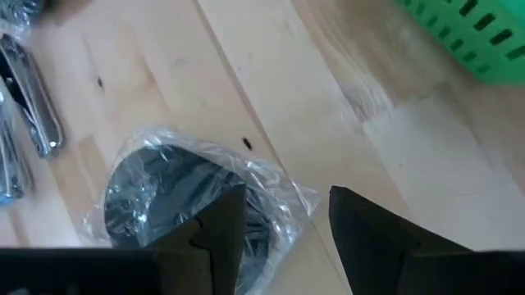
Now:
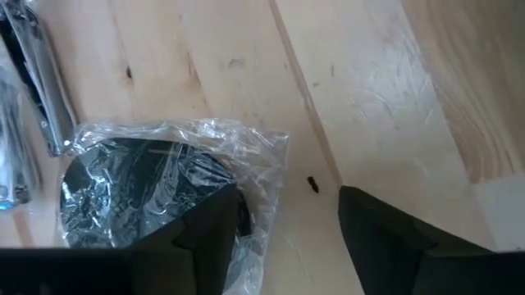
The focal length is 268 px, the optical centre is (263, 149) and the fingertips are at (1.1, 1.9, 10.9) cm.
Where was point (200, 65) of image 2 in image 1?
[154, 68]
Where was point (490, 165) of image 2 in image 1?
[371, 106]
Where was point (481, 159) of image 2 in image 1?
[363, 103]
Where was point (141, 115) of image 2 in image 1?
[112, 114]
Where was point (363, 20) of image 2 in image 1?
[267, 18]
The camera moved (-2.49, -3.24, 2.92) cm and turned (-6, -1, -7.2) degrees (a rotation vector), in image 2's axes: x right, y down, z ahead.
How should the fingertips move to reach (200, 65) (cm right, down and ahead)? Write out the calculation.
In image 1: (154, 68)
Lens distortion: small
With the camera's turn undone = (154, 68) rotated by (6, 1, 7.2) degrees = (168, 24)
Parallax in y = 24 - 65 = -41 px
Pixels from centre = 24 - 149 = -125 px
Depth = (focal length × move down - pixels from centre × move ahead) / parallax = (268 × (-3.24) - (-125) × 2.92) / (-41) = (-868.32 - (-365)) / (-41) = -503.32 / (-41) = 12.3 cm
Right of the camera = (x - centre x) × depth / focal length = (200 - 263) × 12.3 / 268 = -2.9 cm
Down from the camera = (y - centre y) × depth / focal length = (65 - 149) × 12.3 / 268 = -3.9 cm
From the fingertips = (right, down, depth) - fingertips = (-2.9, -3.9, 12.3) - (1.1, 1.9, 10.9) = (-4.0, -5.8, 1.4) cm
Would closing now pinch that exact spot? no
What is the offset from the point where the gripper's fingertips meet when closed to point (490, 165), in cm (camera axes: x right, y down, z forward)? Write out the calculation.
In image 1: (371, 106)
Lens distortion: small
With the camera's turn undone = (371, 106) rotated by (6, 1, 7.2) degrees = (385, 91)
Parallax in x = 385 - 490 = -105 px
Pixels from centre = 385 - 263 = 122 px
Depth = (focal length × move right - pixels from centre × move ahead) / parallax = (268 × (-2.49) - 122 × 2.92) / (-105) = (-667.32 - 356.24) / (-105) = -1023.56 / (-105) = 9.7 cm
Right of the camera ≈ 8.4 cm
Down from the camera ≈ 0.6 cm
From the fingertips = (right, down, depth) - fingertips = (8.4, 0.6, 9.7) - (1.1, 1.9, 10.9) = (7.3, -1.3, -1.2) cm
Would closing now pinch that exact spot? no
